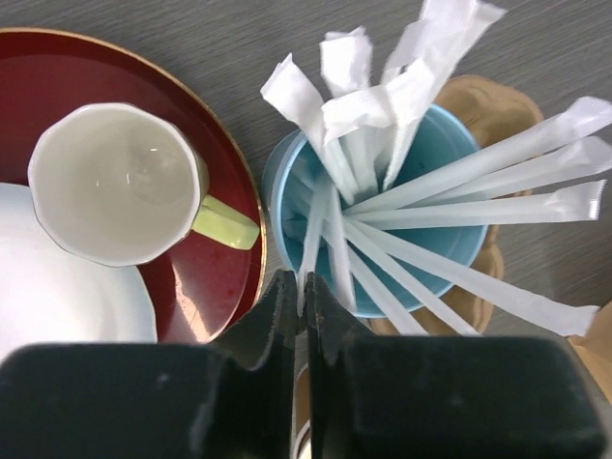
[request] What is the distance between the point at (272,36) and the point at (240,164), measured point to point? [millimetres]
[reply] around 107 mm
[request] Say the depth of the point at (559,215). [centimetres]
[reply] around 15.1 cm
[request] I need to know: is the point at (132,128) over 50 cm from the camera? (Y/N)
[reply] N
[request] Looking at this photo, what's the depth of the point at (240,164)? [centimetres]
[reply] around 29.2 cm
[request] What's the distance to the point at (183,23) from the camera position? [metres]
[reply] around 0.290 m
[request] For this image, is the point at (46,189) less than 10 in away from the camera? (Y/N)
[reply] Y
